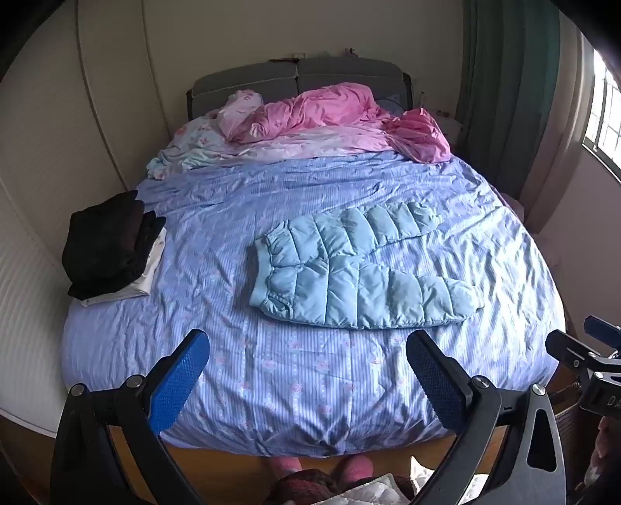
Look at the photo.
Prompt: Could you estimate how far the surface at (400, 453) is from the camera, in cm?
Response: 63.2cm from the camera.

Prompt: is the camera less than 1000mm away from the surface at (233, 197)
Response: yes

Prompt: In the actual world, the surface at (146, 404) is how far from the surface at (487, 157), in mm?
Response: I'd say 2275mm.

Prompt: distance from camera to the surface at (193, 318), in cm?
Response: 48.7cm, roughly.

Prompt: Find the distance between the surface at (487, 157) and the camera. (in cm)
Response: Roughly 142.4cm from the viewpoint.

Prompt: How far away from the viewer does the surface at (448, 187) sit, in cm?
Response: That's 73.3cm.

